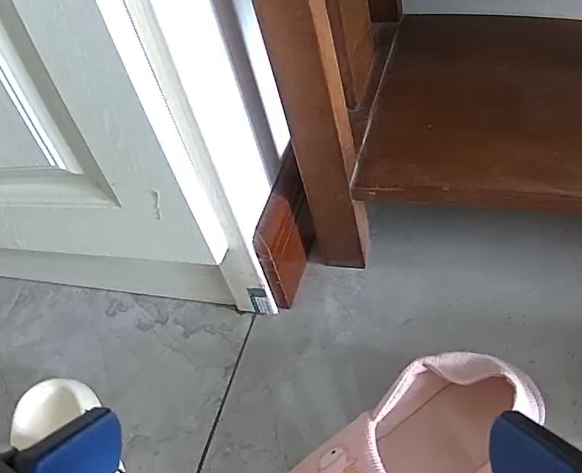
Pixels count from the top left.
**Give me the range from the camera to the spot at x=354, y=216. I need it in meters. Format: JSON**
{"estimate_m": 0.464}

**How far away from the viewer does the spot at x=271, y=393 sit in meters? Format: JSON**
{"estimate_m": 0.443}

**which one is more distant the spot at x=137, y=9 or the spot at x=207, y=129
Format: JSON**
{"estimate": "spot at x=207, y=129"}

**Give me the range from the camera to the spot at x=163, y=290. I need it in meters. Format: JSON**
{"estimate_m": 0.532}

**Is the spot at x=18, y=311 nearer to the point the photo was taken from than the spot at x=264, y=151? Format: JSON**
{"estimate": false}

